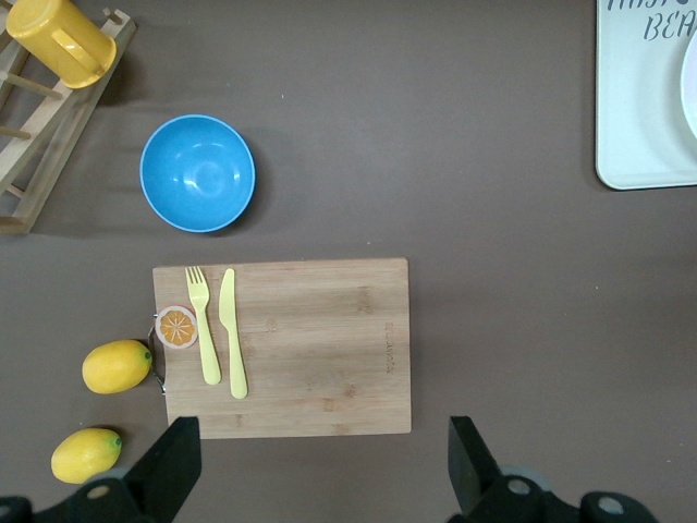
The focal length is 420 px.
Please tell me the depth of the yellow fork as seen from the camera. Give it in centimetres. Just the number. 54.5
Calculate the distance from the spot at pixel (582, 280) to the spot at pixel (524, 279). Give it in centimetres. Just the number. 7.7
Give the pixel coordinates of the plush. Plush not found.
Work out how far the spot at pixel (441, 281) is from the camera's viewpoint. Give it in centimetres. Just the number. 55.7
